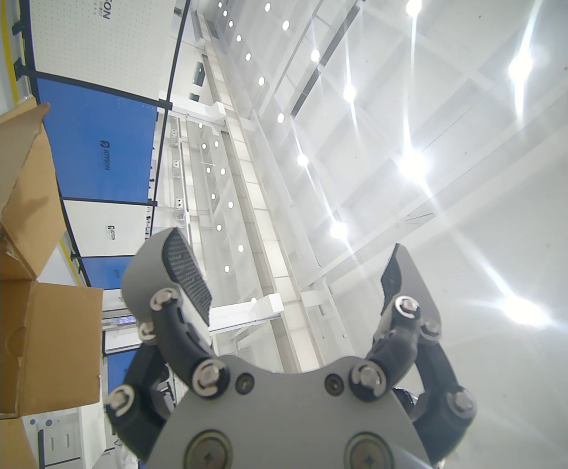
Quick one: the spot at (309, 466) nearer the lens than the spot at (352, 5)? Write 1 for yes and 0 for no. 1
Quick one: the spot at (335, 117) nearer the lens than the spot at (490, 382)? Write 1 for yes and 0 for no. 0
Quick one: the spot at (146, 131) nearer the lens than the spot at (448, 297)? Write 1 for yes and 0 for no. 1
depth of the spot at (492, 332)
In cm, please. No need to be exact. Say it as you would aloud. Two hundred sixty-two centimetres
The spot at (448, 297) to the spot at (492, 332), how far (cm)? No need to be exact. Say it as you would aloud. Sixty-eight centimetres
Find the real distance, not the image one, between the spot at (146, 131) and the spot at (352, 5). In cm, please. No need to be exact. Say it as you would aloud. Four hundred fifty-eight centimetres
